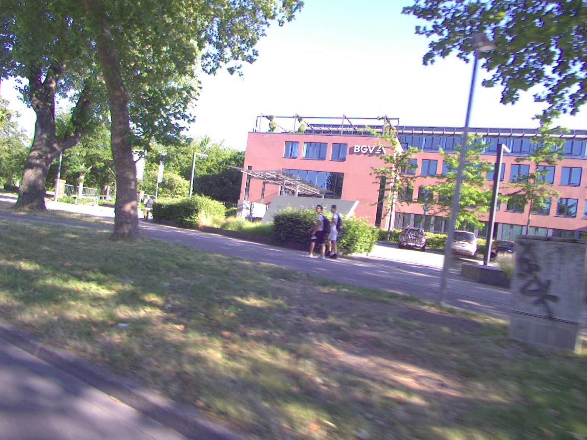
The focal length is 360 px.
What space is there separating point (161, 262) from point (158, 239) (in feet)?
15.6

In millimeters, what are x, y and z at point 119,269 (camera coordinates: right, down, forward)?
(-3417, 937, 7244)

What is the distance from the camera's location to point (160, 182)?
3858cm

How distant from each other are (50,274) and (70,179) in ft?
149

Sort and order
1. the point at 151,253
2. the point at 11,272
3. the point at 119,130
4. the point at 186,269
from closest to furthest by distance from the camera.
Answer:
the point at 11,272 → the point at 186,269 → the point at 151,253 → the point at 119,130

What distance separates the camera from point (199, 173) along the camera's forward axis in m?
65.5

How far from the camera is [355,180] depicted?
47.2m

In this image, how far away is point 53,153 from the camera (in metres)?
18.6

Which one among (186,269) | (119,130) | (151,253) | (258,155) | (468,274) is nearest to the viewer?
(186,269)

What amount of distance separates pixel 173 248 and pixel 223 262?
90.7 inches

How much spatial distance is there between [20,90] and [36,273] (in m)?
15.8

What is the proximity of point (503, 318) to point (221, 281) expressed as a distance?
16.7ft

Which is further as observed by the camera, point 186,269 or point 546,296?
point 186,269

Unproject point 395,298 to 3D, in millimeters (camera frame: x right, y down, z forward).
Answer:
(1889, 1399, 6567)

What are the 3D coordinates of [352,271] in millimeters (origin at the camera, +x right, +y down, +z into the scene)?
(1654, 1409, 10119)

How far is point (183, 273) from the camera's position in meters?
7.46

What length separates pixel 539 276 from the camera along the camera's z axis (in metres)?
4.46

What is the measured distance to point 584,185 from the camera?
141 ft

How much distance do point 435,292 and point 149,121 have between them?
8.80 m

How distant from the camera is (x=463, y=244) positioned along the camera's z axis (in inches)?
918

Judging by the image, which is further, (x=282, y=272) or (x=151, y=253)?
(x=151, y=253)

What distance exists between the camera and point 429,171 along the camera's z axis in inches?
1985

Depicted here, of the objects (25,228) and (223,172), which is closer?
(25,228)
